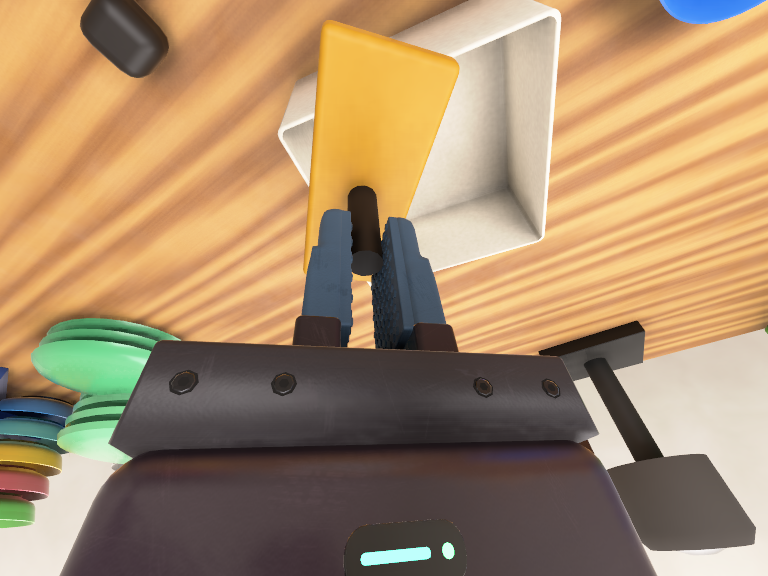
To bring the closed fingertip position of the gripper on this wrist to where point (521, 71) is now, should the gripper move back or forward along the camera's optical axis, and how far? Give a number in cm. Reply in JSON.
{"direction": "forward", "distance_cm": 12.7}

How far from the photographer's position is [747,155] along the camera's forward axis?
1.283ft

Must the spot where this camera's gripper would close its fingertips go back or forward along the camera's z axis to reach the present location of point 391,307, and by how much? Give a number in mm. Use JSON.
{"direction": "back", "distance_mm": 30}

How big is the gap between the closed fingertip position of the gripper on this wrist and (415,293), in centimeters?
4.6

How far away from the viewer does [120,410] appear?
2.044ft

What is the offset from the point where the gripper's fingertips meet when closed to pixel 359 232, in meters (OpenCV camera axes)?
(0.000, -0.005, -0.012)

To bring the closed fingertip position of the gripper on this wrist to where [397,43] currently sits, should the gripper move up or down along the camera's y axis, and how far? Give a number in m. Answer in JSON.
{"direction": "up", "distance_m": 0.067}

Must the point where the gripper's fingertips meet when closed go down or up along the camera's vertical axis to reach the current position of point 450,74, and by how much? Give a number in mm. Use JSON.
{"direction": "up", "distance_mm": 60}

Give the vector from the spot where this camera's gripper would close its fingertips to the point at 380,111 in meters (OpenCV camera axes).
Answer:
(0.008, -0.051, -0.013)

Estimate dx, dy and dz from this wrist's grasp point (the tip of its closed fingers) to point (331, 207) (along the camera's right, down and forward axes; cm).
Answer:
(-1.6, -2.3, 1.8)

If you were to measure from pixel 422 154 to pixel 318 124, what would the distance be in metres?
0.04

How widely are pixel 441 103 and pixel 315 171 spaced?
0.06 m

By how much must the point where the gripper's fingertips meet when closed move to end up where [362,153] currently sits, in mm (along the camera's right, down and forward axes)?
(0, -40, -1)

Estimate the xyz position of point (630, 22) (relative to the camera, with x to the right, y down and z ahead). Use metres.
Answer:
(0.226, -0.243, 0.278)

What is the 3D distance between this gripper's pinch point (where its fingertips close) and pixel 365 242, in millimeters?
16

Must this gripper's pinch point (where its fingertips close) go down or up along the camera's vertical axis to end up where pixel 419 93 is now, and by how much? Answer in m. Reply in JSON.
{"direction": "up", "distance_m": 0.056}

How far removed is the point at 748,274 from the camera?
0.59 m

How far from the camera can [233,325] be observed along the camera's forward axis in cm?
59.1

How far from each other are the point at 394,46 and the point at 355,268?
3.03 inches

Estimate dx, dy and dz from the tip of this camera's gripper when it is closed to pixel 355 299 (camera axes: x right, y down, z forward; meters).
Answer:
(-0.043, 0.038, 0.427)
